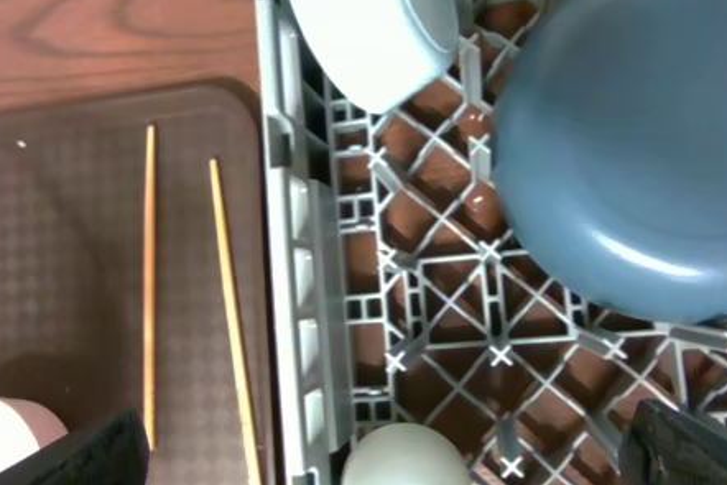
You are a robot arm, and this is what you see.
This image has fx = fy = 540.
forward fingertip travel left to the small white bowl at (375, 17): 8 inches
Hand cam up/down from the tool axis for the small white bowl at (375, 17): up
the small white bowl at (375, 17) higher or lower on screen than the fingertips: higher
